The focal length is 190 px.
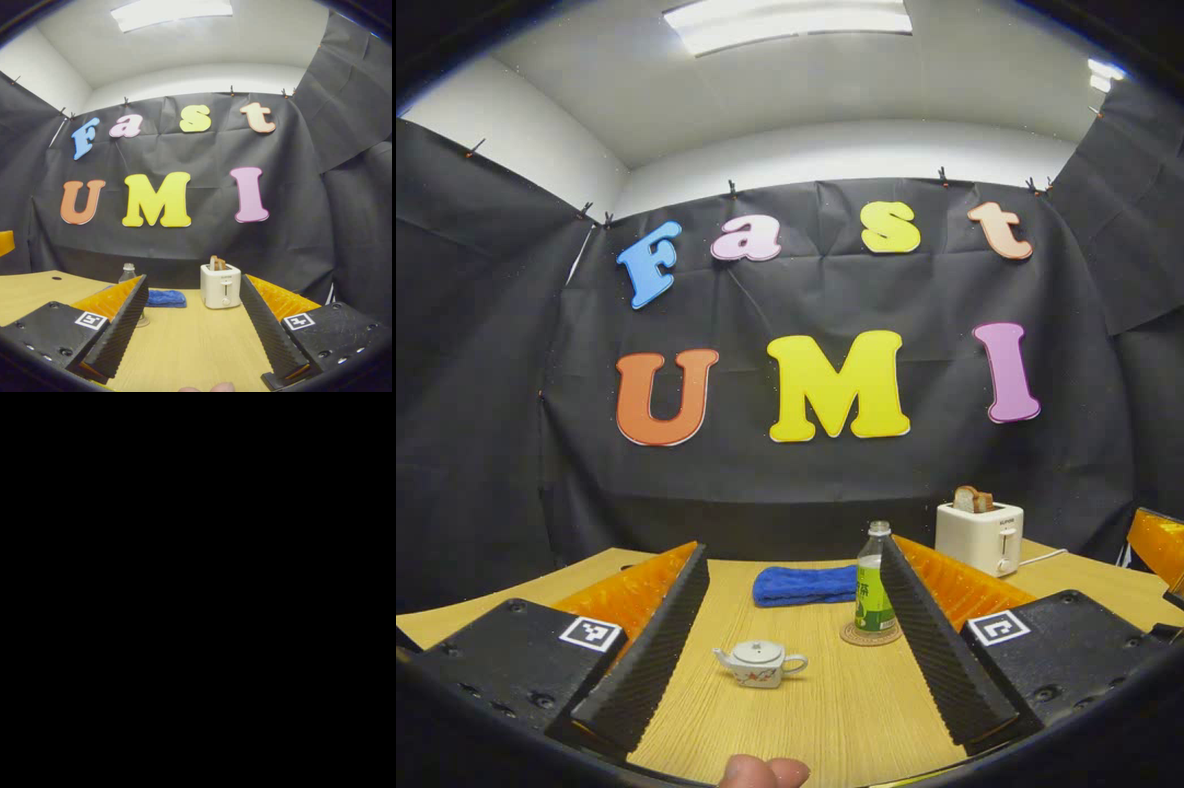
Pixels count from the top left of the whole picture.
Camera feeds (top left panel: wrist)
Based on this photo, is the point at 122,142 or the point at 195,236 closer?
the point at 195,236

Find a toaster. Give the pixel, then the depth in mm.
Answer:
[221,285], 519 mm

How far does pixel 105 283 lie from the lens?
76.4 centimetres

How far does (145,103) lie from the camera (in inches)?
49.33

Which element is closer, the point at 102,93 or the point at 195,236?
the point at 195,236

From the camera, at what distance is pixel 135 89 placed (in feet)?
6.905

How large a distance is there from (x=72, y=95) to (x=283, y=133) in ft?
9.936

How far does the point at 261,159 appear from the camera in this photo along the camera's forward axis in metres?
0.883

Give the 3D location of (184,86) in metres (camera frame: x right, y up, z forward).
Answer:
(-0.148, 1.632, 1.956)

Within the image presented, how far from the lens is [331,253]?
608mm

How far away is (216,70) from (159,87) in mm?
888

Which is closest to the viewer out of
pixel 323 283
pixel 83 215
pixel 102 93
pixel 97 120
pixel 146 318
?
pixel 146 318

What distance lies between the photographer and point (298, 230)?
28.92 inches

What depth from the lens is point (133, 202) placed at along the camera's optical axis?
0.902m

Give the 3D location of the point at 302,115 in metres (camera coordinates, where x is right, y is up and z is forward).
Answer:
(0.715, 0.619, 0.948)

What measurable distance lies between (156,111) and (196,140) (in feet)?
1.567

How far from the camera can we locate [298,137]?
89.3 cm

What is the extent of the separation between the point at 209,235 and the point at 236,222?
0.459 feet
